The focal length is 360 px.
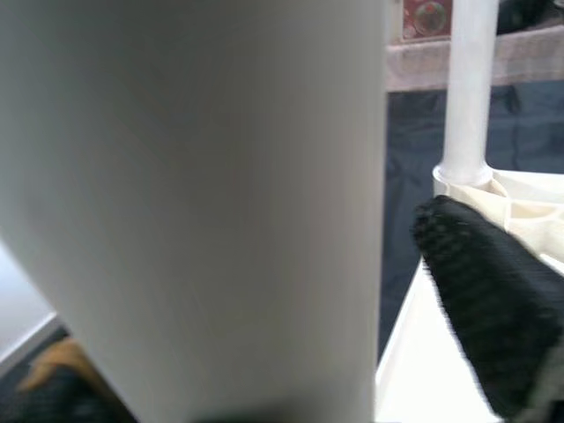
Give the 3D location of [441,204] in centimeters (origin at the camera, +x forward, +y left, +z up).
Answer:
(9.0, -4.0, 0.1)

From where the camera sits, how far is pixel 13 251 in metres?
0.061

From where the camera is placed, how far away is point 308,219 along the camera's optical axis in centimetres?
5.8

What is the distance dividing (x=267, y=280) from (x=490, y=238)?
4.6 centimetres

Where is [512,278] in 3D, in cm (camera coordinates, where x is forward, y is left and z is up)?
(6.4, -4.1, -1.3)

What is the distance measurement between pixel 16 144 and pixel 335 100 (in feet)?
0.166

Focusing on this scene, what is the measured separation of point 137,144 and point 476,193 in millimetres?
349

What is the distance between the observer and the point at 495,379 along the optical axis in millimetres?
68

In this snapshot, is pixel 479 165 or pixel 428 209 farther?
pixel 479 165

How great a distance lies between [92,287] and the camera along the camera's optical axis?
6.0 cm

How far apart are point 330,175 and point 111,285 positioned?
0.040m

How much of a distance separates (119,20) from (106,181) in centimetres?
2.3

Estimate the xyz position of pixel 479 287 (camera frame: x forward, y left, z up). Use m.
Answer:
(0.069, -0.038, -0.015)

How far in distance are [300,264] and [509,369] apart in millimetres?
42

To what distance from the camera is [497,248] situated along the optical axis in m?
0.069

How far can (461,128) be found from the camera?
0.322 meters

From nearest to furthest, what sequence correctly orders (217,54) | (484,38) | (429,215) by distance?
(217,54)
(429,215)
(484,38)

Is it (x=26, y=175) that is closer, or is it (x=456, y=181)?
(x=26, y=175)

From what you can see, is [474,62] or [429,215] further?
[474,62]

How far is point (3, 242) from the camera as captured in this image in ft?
0.197

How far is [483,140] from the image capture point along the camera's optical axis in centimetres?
32.7

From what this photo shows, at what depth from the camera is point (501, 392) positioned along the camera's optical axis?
0.219 feet

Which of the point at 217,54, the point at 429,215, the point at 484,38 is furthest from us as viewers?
the point at 484,38
